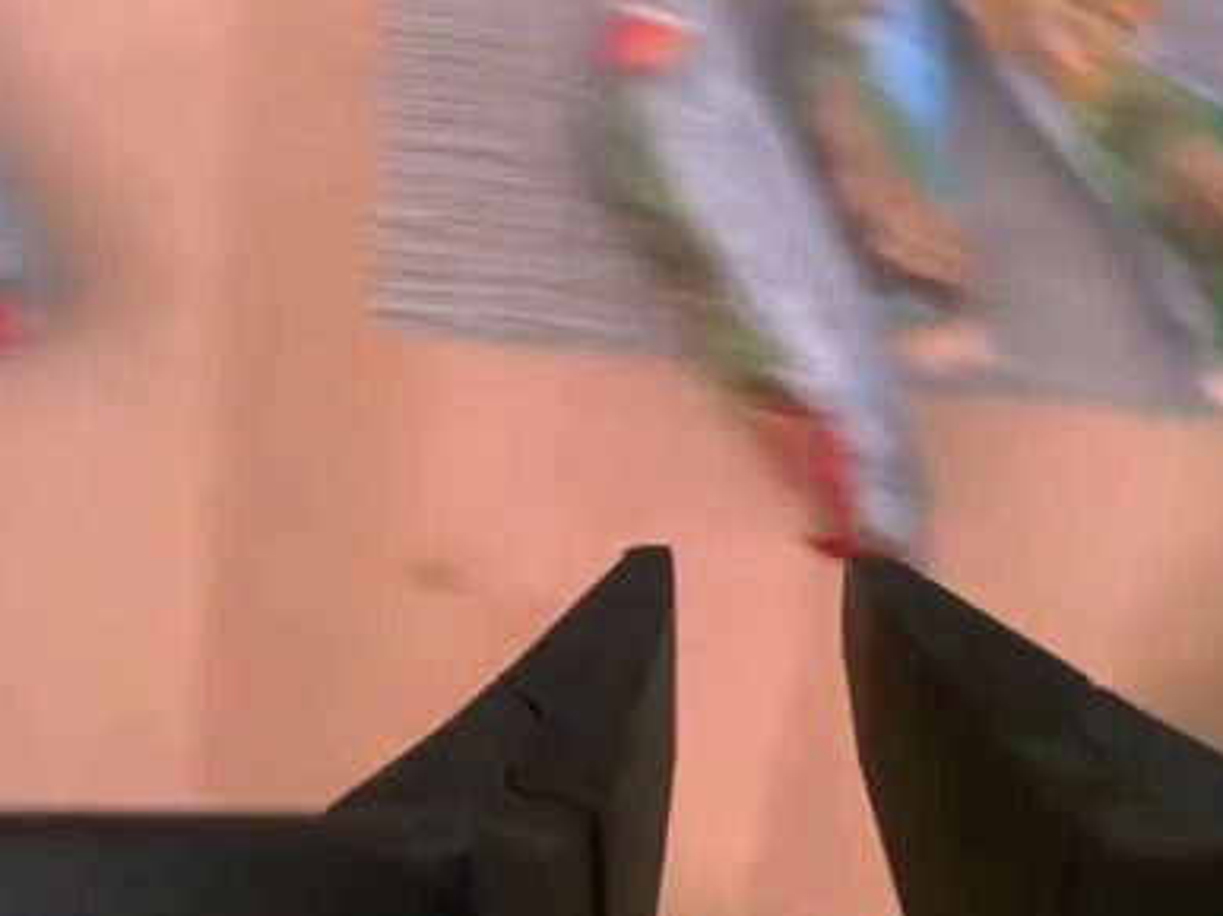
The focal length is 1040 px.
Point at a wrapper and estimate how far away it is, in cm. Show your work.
Location: (701, 169)
Edge pixels: (679, 319), (838, 233)
Apparent size = √((838 − 679)² + (319 − 233)²) = 181 px
True size ≈ 3.7 cm
Depth = focal length × true size / apparent size = 1040 × 3.7 / 181 = 21.3 cm
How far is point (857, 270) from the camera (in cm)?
21.7
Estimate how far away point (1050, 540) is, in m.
0.266
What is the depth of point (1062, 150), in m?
0.221
